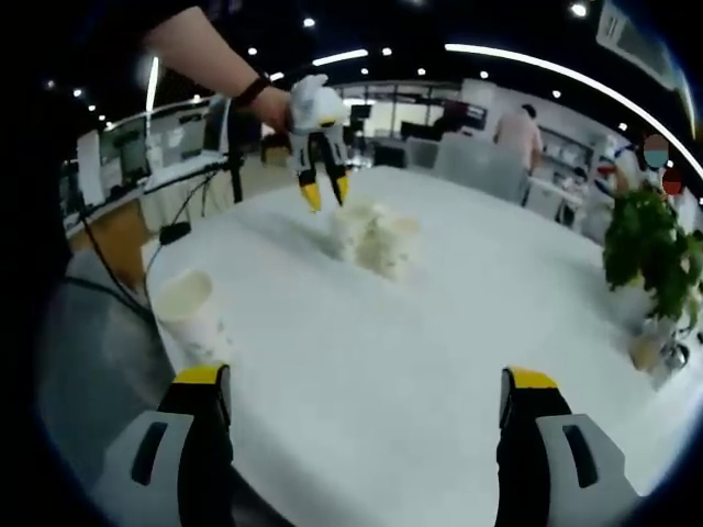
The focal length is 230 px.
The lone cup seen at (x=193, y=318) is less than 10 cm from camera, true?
nope
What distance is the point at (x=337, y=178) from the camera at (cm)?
34.1
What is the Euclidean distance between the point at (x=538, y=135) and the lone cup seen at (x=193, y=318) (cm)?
269.2
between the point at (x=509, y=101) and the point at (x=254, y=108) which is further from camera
point at (x=509, y=101)
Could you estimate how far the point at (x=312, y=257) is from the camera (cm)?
40.7
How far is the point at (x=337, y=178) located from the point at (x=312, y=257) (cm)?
14.6
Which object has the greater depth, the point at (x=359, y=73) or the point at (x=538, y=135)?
point at (x=359, y=73)
